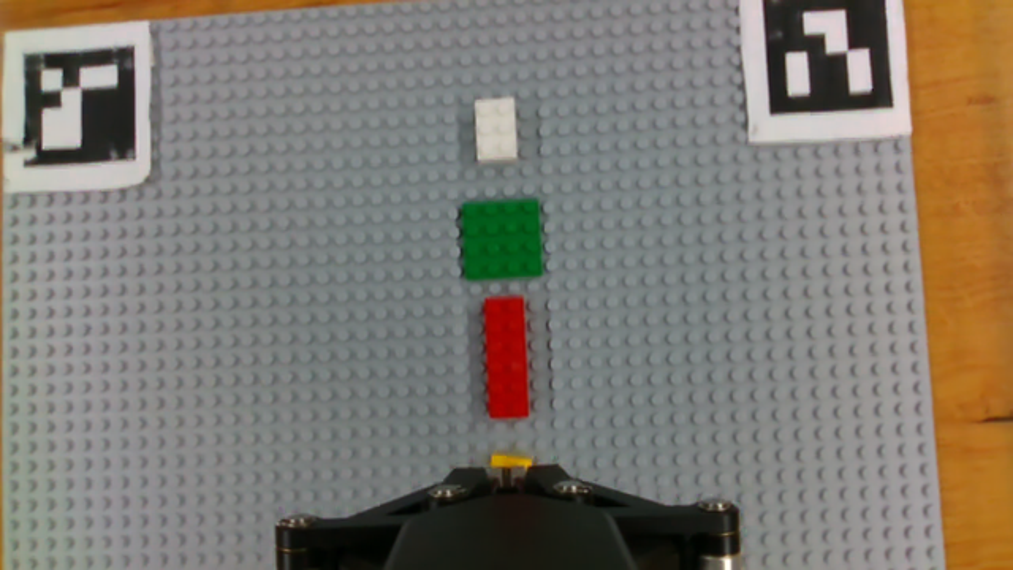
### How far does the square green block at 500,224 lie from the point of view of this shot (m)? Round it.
That's 0.29 m.

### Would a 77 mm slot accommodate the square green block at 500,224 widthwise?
Yes.

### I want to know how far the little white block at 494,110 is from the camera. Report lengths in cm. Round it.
About 29 cm from the camera.

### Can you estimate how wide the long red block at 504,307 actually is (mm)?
Looks like 16 mm.

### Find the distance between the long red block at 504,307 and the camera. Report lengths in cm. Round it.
Roughly 28 cm.

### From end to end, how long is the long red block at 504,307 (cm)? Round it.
Somewhere around 5 cm.

